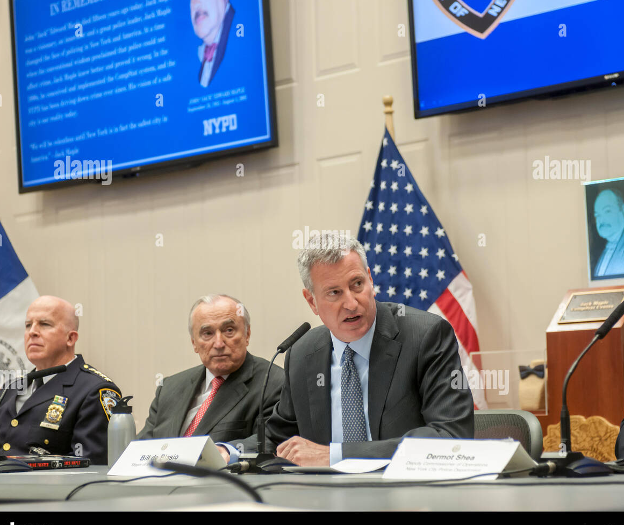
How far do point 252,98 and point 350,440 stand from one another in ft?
8.88

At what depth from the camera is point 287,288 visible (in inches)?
186

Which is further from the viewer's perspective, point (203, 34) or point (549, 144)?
point (203, 34)

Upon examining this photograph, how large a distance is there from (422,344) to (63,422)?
165cm

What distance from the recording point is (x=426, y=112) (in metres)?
4.17

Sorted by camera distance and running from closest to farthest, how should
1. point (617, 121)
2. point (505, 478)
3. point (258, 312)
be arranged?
1. point (505, 478)
2. point (617, 121)
3. point (258, 312)

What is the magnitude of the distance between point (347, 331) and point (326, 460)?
49 centimetres

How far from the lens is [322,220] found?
4637 mm

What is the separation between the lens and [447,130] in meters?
4.27

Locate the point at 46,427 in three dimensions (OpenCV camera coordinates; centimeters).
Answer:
(-106, 66, 347)

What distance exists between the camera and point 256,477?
67.3 inches

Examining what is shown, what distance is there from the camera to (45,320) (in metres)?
4.04

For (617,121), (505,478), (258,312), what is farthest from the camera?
(258,312)

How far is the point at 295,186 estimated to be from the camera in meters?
4.73

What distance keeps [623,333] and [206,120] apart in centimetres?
271

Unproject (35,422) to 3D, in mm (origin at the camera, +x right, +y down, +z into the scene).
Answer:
(-1126, 651, 3553)

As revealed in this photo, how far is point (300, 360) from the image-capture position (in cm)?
272

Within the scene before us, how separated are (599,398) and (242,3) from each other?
2.93 metres

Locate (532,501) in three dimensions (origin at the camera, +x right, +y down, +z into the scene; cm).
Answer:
(27, 29, 106)

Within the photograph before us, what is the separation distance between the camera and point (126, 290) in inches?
211

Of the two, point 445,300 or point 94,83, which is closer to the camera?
point 445,300

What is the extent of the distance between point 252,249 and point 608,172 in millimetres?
1981
